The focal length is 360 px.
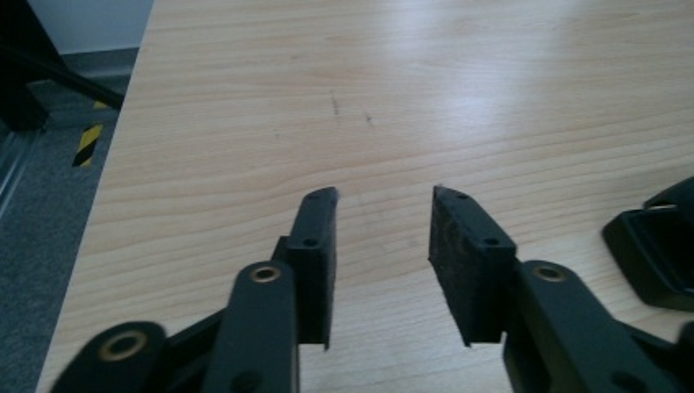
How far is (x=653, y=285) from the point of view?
15.9 cm

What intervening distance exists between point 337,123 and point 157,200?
0.403ft

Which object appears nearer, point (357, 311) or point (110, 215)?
point (357, 311)

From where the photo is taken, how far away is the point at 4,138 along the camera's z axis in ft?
3.604

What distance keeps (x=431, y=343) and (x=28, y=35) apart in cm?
135.5

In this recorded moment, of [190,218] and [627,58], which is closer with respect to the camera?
[190,218]

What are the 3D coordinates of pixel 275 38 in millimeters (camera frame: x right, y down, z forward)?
(-65, -143, 320)

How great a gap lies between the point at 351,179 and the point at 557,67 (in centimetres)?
21.6

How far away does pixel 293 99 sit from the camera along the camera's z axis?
0.862 ft

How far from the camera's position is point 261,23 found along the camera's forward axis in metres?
0.338

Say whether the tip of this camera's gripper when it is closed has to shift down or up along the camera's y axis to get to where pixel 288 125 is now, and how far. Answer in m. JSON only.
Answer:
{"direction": "up", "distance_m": 0.056}

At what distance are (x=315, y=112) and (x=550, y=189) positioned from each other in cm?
16.1

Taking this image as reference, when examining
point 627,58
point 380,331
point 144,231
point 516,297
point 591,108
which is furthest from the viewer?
point 627,58

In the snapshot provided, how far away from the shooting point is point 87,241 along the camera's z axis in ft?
0.603

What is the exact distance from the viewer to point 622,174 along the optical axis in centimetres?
21.9

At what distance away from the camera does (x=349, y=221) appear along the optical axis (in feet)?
0.637

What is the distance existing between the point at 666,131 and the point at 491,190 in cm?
14.9

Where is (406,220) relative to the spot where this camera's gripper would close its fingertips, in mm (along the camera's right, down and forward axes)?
(23, 6, 82)

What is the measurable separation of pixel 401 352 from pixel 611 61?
31.6cm

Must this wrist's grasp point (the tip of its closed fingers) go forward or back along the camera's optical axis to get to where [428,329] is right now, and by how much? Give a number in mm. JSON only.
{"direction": "forward", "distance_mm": 44}

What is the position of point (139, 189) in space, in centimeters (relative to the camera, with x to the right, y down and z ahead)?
(-12.2, -0.4, 20.7)

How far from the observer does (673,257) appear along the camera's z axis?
158mm

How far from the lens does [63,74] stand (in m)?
1.050

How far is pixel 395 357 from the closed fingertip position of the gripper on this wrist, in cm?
7.1

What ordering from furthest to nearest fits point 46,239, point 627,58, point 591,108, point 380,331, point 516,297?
1. point 46,239
2. point 627,58
3. point 591,108
4. point 380,331
5. point 516,297

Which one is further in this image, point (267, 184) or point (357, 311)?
point (267, 184)

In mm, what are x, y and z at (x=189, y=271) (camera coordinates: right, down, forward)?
(-78, 37, 174)
